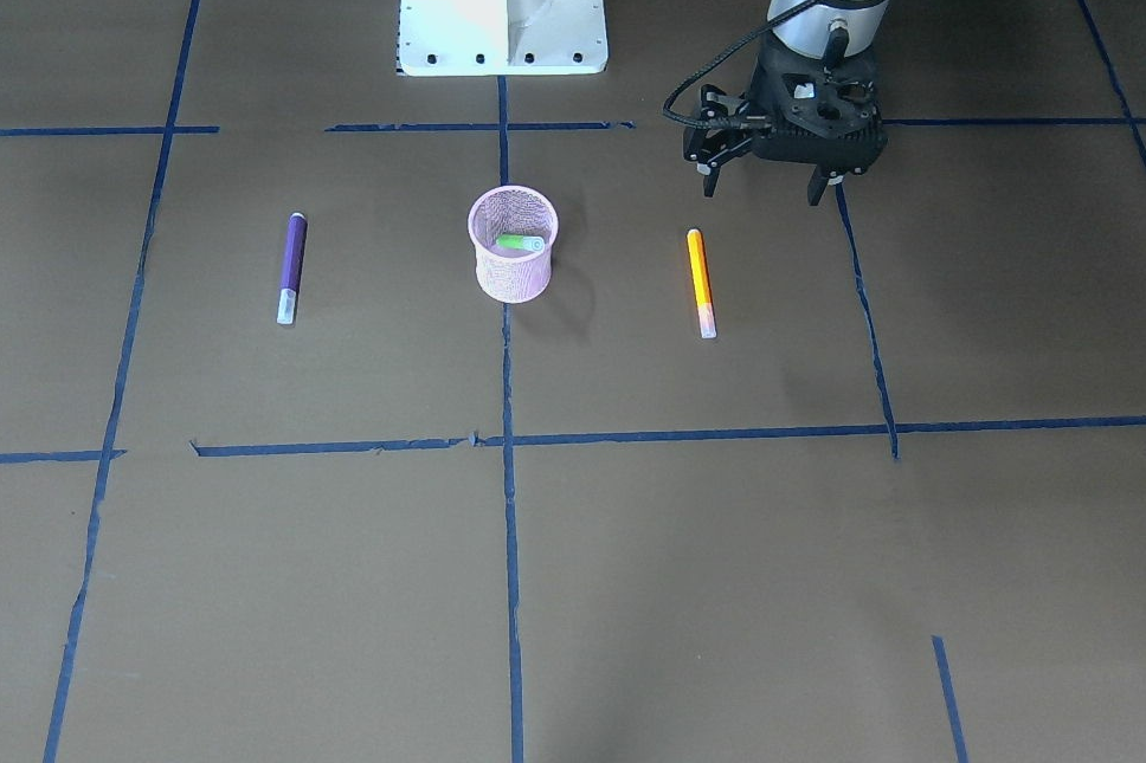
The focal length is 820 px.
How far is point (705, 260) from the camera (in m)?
0.921
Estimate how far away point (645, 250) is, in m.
0.932
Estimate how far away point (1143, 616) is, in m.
0.787
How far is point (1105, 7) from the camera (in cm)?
112.8
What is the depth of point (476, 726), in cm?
72.7
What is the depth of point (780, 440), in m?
0.848
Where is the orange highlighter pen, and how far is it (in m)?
(701, 276), 0.914 m
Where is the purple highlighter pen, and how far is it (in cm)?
(296, 230), 91.7 cm
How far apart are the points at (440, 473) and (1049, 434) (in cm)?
64.1
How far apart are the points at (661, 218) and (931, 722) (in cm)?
57.8
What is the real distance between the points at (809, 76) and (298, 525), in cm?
60.2
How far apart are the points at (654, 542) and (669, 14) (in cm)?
69.2
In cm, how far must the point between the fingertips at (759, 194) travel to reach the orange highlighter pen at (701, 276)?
20.1
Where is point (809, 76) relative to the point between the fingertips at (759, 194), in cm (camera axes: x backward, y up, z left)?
16.5, 5.0, 0.6
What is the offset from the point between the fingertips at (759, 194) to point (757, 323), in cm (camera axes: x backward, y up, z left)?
-18.5, -10.9, -4.2
